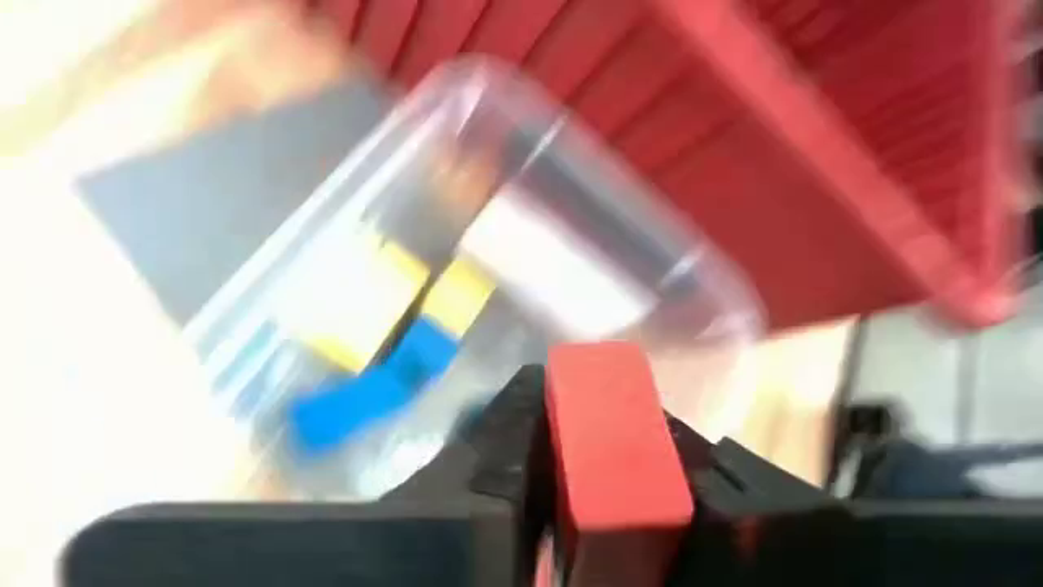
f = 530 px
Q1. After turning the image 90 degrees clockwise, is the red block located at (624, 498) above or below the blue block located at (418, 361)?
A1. below

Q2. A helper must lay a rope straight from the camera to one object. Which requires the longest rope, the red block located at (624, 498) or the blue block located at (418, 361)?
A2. the blue block

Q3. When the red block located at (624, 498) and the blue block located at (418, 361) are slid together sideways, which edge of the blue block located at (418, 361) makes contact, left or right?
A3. right

